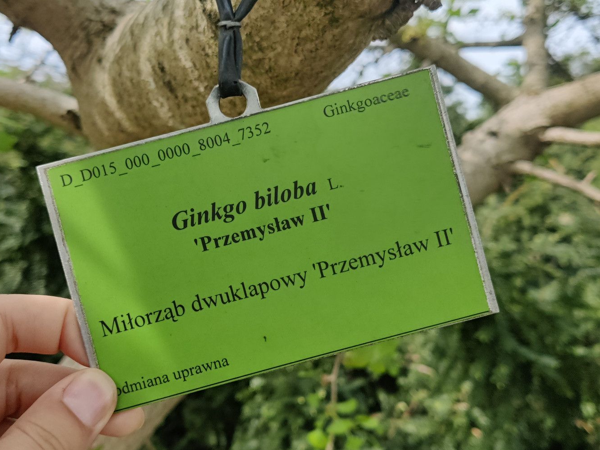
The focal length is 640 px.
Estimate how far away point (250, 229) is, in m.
0.165
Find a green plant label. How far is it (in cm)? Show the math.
Position in the image: (268, 237)
Opposite edges: (70, 284), (463, 194)
Span in pixels = sqrt((463 - 70)**2 + (284 - 194)**2) = 403 px
Real span ~ 10.3 cm
Depth = focal length * real span / span in pixels = 640 * 10.3 / 403 = 16.4 cm
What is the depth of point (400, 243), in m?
0.166
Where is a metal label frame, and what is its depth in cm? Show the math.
Position in the image: (253, 112)
Opposite edges: (47, 209), (458, 159)
Span in pixels = sqrt((458 - 47)**2 + (209 - 159)**2) = 414 px
Real span ~ 10.5 cm
Depth = focal length * real span / span in pixels = 640 * 10.5 / 414 = 16.2 cm
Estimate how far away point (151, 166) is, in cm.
16.3
